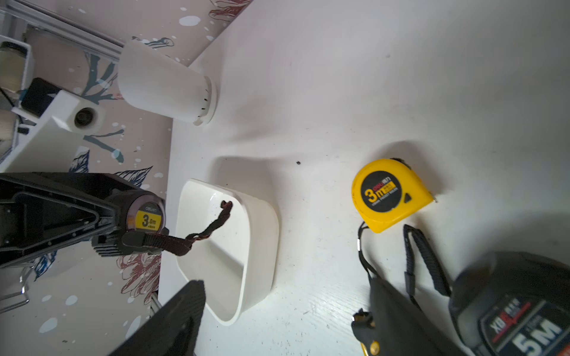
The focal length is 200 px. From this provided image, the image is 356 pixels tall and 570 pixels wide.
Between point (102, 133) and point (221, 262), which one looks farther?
point (102, 133)

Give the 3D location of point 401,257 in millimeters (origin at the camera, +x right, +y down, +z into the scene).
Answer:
(109, 71, 187)

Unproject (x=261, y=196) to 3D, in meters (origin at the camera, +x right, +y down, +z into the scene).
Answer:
(-0.039, 0.032, 0.331)

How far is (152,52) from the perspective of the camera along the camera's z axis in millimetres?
373

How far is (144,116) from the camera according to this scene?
0.676 meters

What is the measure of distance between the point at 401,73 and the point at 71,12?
31.20 inches

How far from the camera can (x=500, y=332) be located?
11.4 centimetres

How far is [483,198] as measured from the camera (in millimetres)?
153

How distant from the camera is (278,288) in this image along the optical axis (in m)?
0.288

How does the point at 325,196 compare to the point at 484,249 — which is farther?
the point at 325,196

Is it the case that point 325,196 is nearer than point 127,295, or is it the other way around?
point 325,196

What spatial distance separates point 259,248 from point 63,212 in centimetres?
17.9

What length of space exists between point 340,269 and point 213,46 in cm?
55.6

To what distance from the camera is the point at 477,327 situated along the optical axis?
118 millimetres

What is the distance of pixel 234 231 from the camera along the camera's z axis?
1.214 ft

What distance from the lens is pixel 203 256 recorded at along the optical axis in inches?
15.48

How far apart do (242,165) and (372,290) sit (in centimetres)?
31.4

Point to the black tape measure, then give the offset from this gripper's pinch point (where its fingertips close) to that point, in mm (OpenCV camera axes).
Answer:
(145, 216), offset (-133, -15, 93)
